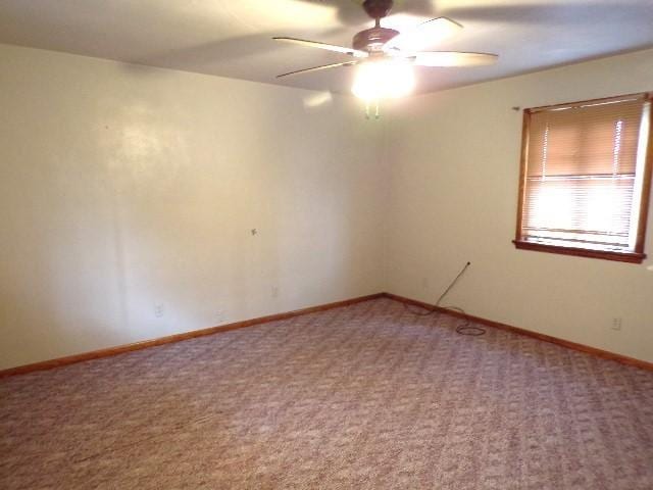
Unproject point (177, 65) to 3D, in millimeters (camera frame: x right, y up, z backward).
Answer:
(-1245, 1492, -3479)

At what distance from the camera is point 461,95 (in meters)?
4.29

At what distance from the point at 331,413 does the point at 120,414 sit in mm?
1318

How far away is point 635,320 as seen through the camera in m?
3.29

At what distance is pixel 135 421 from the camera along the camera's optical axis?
2549 mm

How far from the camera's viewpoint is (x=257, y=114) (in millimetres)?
4113

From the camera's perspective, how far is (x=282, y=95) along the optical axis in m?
4.24

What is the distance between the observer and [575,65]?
3430 mm

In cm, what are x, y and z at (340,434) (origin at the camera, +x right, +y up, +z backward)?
(8, -109, -241)

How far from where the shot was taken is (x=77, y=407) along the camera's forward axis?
2695mm

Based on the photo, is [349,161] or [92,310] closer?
[92,310]

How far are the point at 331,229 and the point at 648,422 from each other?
10.6 ft

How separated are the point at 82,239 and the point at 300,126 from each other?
2339 millimetres

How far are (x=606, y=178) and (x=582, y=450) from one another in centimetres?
213

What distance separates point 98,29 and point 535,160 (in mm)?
3563

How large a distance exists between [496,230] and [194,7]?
10.7 ft

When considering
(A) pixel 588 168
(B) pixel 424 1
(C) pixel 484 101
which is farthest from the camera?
(C) pixel 484 101

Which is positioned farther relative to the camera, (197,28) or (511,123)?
(511,123)

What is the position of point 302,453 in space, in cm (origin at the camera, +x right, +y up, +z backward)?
(-13, -112, -224)

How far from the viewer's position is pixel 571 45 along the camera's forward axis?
9.61ft

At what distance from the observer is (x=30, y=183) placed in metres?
3.10

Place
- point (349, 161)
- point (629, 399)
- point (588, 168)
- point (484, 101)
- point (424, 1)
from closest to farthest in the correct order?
point (424, 1) → point (629, 399) → point (588, 168) → point (484, 101) → point (349, 161)

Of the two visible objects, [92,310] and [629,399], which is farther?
[92,310]
